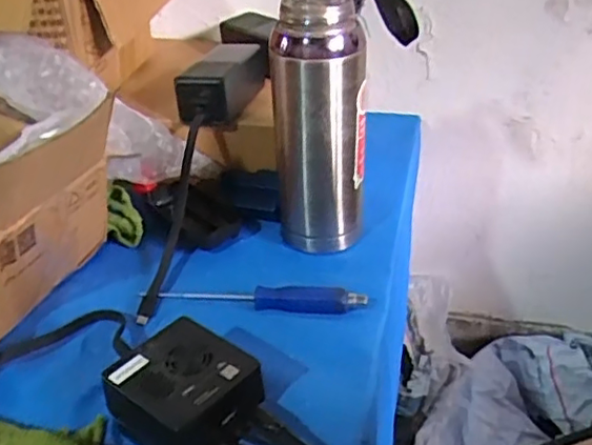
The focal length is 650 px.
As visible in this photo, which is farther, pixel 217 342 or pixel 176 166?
pixel 176 166

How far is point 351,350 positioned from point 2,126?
371 millimetres

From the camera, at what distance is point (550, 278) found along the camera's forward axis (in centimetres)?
94.1

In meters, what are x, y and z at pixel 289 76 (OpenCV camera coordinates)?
(-0.005, -0.114, 0.507)

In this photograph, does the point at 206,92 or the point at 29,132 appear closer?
the point at 29,132

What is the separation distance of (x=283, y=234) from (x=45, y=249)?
0.207m

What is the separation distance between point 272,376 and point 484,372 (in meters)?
0.573

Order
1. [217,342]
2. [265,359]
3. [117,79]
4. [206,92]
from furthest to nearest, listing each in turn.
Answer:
[117,79], [206,92], [265,359], [217,342]

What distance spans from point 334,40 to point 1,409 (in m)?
0.359

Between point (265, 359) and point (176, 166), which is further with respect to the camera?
point (176, 166)

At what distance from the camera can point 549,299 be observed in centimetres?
95.8

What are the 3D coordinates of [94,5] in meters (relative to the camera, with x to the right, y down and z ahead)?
(-0.193, -0.207, 0.622)

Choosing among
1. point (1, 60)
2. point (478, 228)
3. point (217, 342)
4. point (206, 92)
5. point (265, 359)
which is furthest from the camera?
point (478, 228)

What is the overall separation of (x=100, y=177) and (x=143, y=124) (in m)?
0.095

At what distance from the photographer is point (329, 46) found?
1.661 ft

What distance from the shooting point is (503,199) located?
88.8 cm

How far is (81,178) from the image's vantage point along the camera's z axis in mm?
537

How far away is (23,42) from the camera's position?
1.932ft

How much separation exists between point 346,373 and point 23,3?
417 millimetres

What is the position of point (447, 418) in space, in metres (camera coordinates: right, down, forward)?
(0.219, 0.282, 0.942)

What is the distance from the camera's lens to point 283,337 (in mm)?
506

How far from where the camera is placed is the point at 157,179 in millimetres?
648

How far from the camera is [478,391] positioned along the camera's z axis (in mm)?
944
